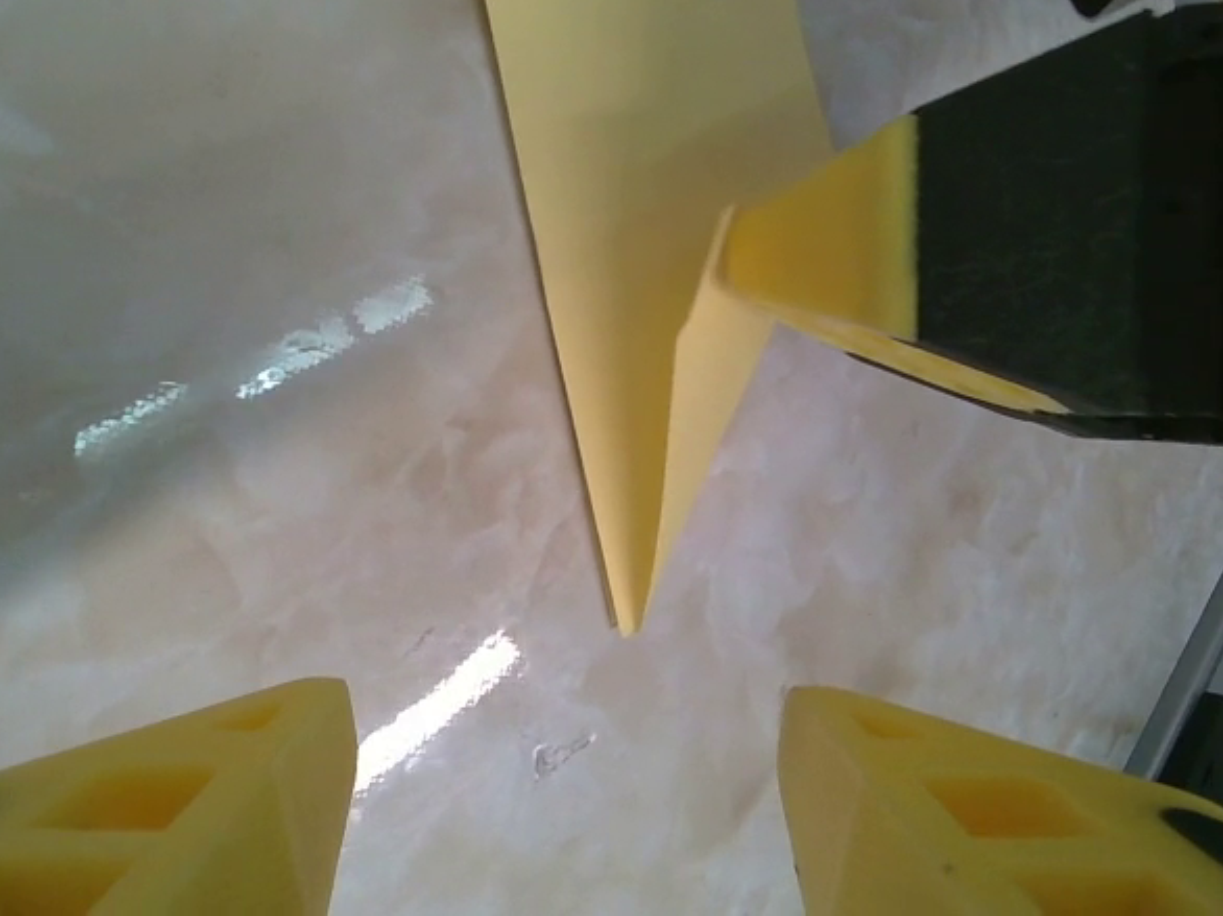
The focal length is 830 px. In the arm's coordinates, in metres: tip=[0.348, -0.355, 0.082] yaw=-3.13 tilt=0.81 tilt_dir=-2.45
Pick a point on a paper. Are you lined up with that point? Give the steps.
Paper: pixel (662, 97)
Where the gripper would land, going straight down: (337, 622)
Gap right in the image ~ 0.074 m
Gap up in the image ~ 0.111 m
Image right, in the arm's axes = (cos(yaw), sin(yaw)) = (cos(-3.13), sin(-3.13)) = (-1.000, -0.012)
Image up, in the arm's axes = (-sin(yaw), cos(yaw)) = (0.012, -1.000)
Move = gap right * image right + gap up * image up = 0.074 * (-1.000, -0.012) + 0.111 * (0.012, -1.000) = (-0.073, -0.112) m
Goal = tip + move = (0.348, -0.355) + (-0.073, -0.112) = (0.275, -0.467) m
Length of the move = sqrt((-0.073)**2 + (-0.112)**2) = 0.134 m
Lined up (within 0.02 m)? 0.134 >= 0.02, so no
